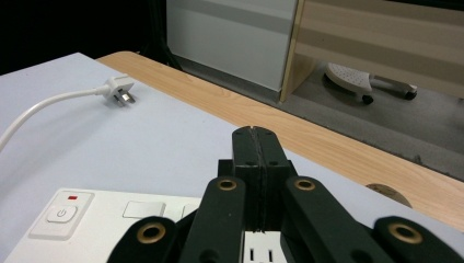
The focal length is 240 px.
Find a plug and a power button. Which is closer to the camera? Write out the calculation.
Plug: pixel (119, 83), depth ~ 31.3 cm
Power button: pixel (61, 213), depth ~ 17.4 cm
Depths: 17.4 < 31.3
Answer: power button
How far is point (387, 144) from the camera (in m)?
1.248
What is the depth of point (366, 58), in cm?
114.1
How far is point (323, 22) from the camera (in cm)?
115.7
